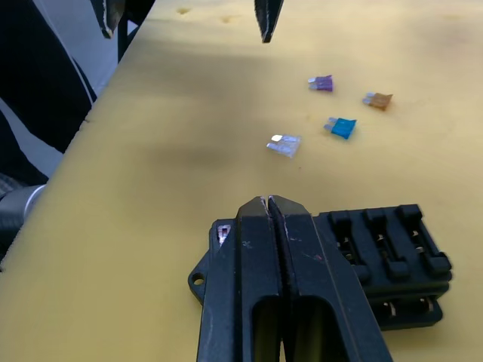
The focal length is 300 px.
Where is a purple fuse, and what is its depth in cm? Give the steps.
Position in the image: (323, 84)
Edge pixels: (308, 83), (333, 83)
Size in pixels = 333 - 308 = 25 px
Real size ~ 2.0 cm
Depth = focal length * real size / size in pixels = 300 * 2.0 / 25 = 24.0 cm
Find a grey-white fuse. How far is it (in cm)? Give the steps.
Position in the image: (284, 145)
Edge pixels: (271, 138), (297, 148)
Size in pixels = sqrt((297 - 271)**2 + (148 - 138)**2) = 28 px
Real size ~ 1.9 cm
Depth = focal length * real size / size in pixels = 300 * 1.9 / 28 = 20.4 cm
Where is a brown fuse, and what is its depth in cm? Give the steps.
Position in the image: (376, 99)
Edge pixels: (362, 99), (389, 102)
Size in pixels = sqrt((389 - 362)**2 + (102 - 99)**2) = 27 px
Real size ~ 1.9 cm
Depth = focal length * real size / size in pixels = 300 * 1.9 / 27 = 21.1 cm
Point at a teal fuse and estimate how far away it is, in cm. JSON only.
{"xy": [343, 127], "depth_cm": 20.1}
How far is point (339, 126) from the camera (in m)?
0.202
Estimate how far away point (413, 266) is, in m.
0.114
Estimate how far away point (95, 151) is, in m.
0.191
